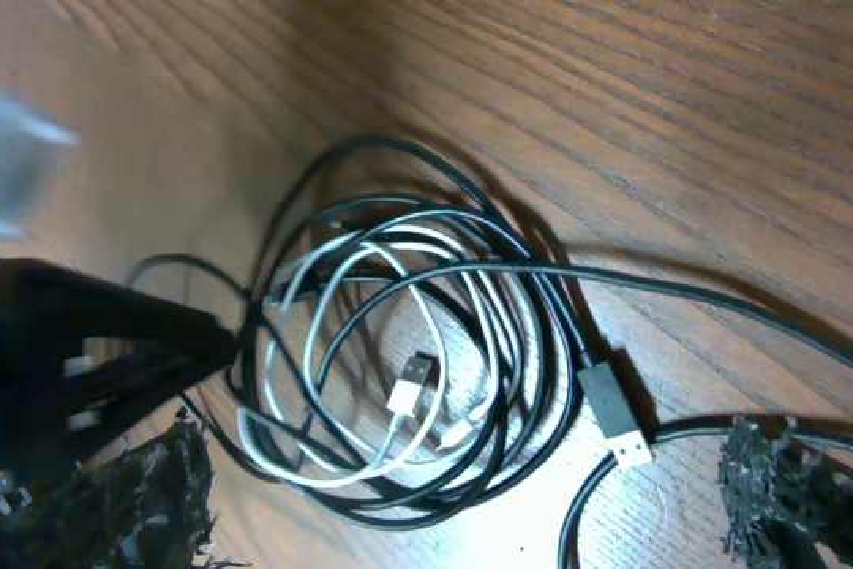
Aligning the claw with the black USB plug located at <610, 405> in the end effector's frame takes 0.056 meters to the right and 0.047 meters down.
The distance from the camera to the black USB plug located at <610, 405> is 0.186 meters.
